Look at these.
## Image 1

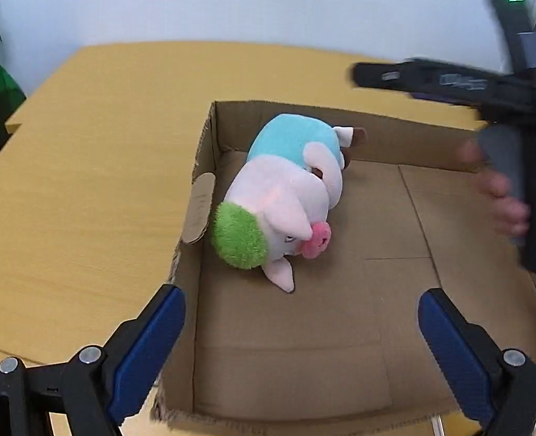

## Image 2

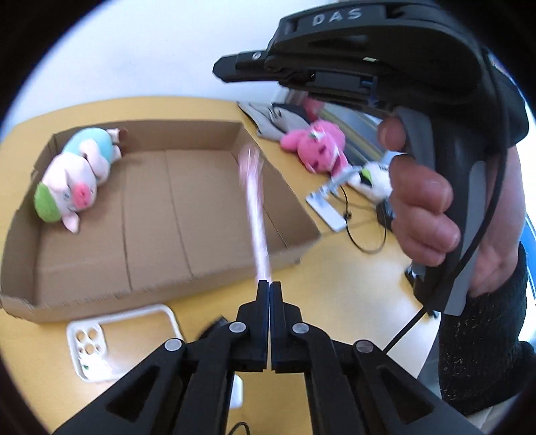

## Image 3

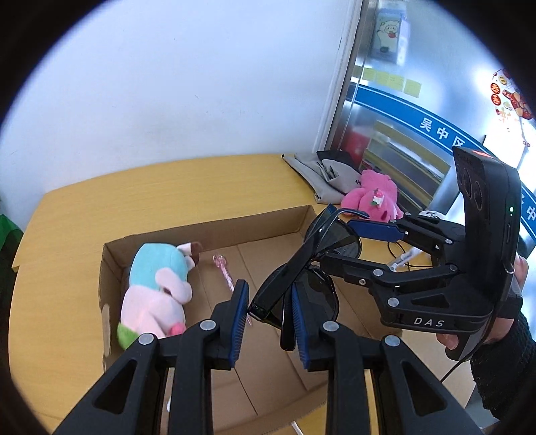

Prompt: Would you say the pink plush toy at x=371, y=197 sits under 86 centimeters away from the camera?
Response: Yes.

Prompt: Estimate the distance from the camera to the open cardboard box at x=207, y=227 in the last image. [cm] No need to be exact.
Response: 37 centimeters.

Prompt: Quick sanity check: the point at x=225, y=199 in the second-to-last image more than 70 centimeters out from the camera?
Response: No.

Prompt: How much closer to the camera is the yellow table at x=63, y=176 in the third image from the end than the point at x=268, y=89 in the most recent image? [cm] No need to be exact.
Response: 25 centimeters.

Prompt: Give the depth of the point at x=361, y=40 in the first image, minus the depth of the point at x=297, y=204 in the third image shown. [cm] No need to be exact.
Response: 14 centimeters.

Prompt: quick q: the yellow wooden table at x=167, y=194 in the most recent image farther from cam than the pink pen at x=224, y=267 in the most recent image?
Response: Yes.

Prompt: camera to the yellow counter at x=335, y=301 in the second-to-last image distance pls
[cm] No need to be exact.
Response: 36 centimeters.

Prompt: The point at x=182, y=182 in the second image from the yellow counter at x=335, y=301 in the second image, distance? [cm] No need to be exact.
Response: 37 centimeters.

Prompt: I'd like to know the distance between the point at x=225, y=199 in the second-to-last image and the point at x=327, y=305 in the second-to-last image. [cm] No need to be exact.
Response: 27 centimeters.

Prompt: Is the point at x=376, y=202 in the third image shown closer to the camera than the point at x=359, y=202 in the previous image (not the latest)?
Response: Yes.

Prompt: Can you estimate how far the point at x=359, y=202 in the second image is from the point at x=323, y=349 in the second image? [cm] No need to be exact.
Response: 65 centimeters.

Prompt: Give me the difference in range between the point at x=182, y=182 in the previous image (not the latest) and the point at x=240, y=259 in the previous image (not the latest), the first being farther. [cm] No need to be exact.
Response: 5 centimeters.

